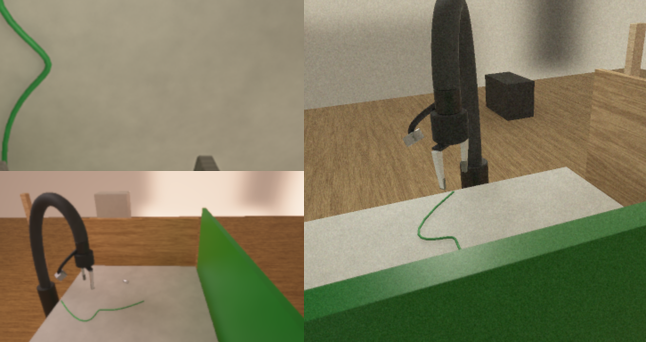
**How far are pixel [54, 58] and pixel [125, 11] from each other, in millimetres?**
I get 74 mm.

**Can you tell me whether pixel [44, 60] or pixel [286, 104] is closer to the camera?**
The closer one is pixel [44, 60].

**Is pixel [57, 151] located more distant from the camera compared to pixel [125, 11]? Answer yes or no.**
yes

**How far off is pixel [11, 68] from whoever took this picture, in millimetres?**
It's roughly 203 mm from the lens.

**Report the depth value at pixel [54, 58]. In millimetres, please.**
I'd estimate 207 mm.

**Give the depth of pixel [176, 146] relative to the camera. In millimetres, please.**
The camera is 300 mm from pixel [176, 146].

**how far is pixel [44, 60] from pixel [57, 151] in real life
In millimetres, please.**
120 mm

